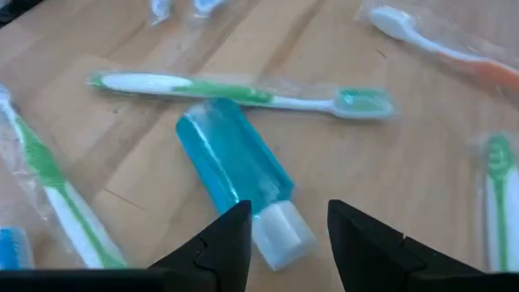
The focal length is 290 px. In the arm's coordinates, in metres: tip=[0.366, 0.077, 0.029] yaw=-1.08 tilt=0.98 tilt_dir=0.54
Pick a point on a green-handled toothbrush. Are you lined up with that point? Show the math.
Green-handled toothbrush: at (242, 92)
Spot straight below the gripper: (289, 222)
Error right in the picture ≈ -0.024 m
Error up in the picture ≈ 0.085 m
Picture right, in the arm's axes = (cos(yaw), sin(yaw)) = (cos(-1.08), sin(-1.08)) = (0.471, -0.882)
Picture up, in the arm's axes = (-sin(yaw), cos(yaw)) = (0.882, 0.471)
Move = error right · picture right + error up · picture up = -0.024 · (0.471, -0.882) + 0.085 · (0.882, 0.471) = (0.064, 0.061) m
Goal = tip + move = (0.366, 0.077) + (0.064, 0.061) = (0.430, 0.138) m
Distance to move = √(0.064² + 0.061²) = 0.088 m
Lined up (within 0.02 m)? 0.088 ≥ 0.02, so no
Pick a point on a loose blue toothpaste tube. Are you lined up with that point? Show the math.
Loose blue toothpaste tube: at (236, 178)
Spot straight below the gripper: (289, 222)
Error right in the picture ≈ -0.022 m
Error up in the picture ≈ 0.020 m
Picture right, in the arm's axes = (cos(yaw), sin(yaw)) = (cos(-1.08), sin(-1.08)) = (0.471, -0.882)
Picture up, in the arm's axes = (-sin(yaw), cos(yaw)) = (0.882, 0.471)
Move = error right · picture right + error up · picture up = -0.022 · (0.471, -0.882) + 0.020 · (0.882, 0.471) = (0.007, 0.029) m
Goal = tip + move = (0.366, 0.077) + (0.007, 0.029) = (0.373, 0.106) m
Distance to move = √(0.007² + 0.029²) = 0.030 m
Lined up (within 0.02 m)? 0.030 ≥ 0.02, so no
